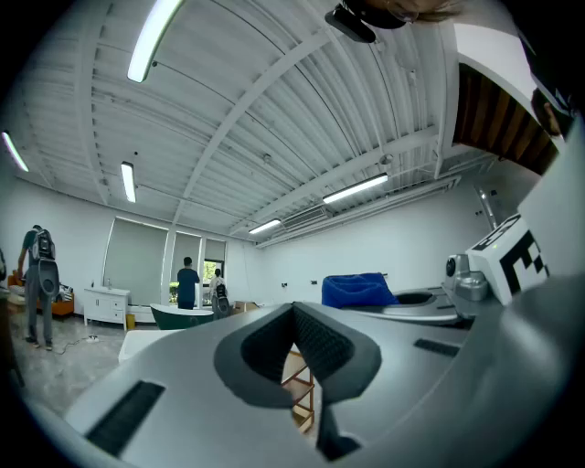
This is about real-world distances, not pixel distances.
pixel (284,281) to pixel (338,207) straight line: 2.85 m
camera depth of pixel (180,151): 1.51 m
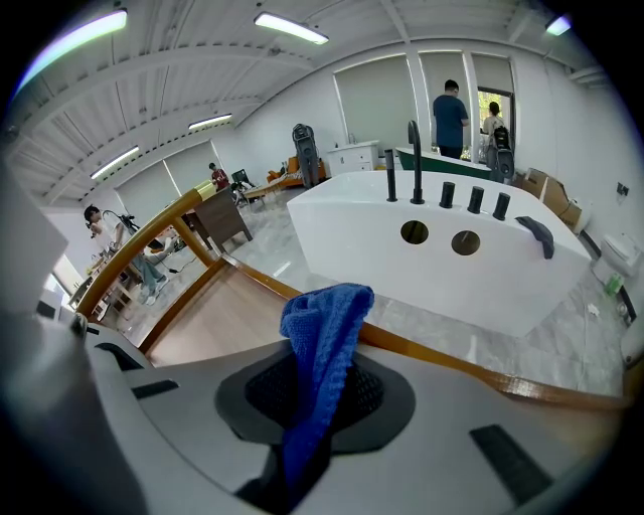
pixel (239,347) to pixel (242,227) straight line: 2.06 m
camera depth of pixel (222,320): 0.17 m
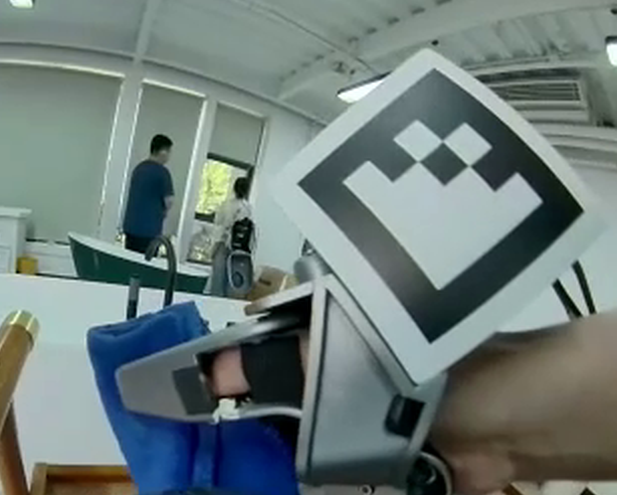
pixel (131,99) to pixel (77,119) straight line: 0.66 m
camera depth of pixel (69,220): 2.86 m
